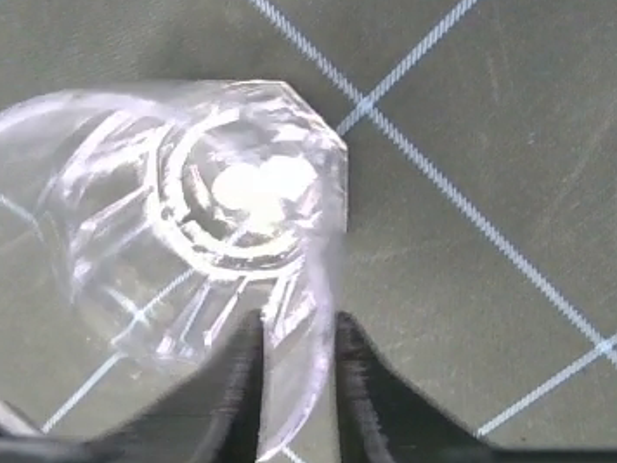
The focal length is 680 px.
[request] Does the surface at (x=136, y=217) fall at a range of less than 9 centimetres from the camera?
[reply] no
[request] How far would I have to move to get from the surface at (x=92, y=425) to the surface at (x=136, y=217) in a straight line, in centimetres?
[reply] Roughly 9 centimetres in a straight line.
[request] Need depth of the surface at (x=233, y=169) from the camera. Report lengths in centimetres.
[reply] The depth is 21 centimetres.
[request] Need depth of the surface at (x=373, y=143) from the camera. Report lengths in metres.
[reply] Maybe 0.20 metres.
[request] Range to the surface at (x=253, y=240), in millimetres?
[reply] Estimated at 219 millimetres.
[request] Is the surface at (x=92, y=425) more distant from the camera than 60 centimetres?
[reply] no
